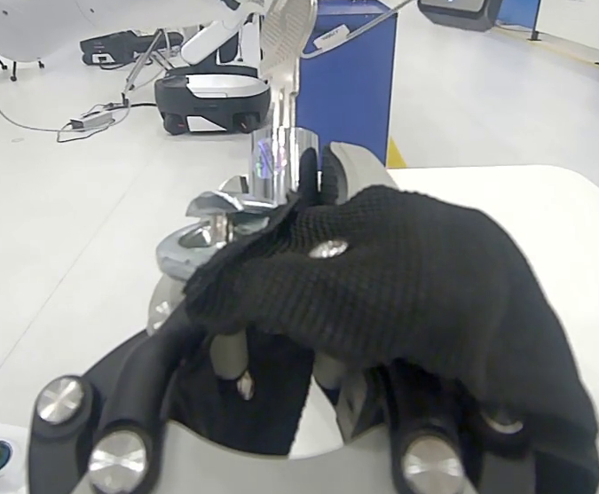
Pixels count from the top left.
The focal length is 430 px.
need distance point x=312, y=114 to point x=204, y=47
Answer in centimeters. 131.7 centimeters
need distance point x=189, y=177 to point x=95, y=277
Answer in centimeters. 85.5 centimeters
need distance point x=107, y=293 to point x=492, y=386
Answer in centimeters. 160.5 centimeters
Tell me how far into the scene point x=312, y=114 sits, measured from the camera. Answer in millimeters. 1346 millimeters
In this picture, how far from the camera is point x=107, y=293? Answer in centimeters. 150.5 centimeters
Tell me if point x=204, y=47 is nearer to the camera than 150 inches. yes
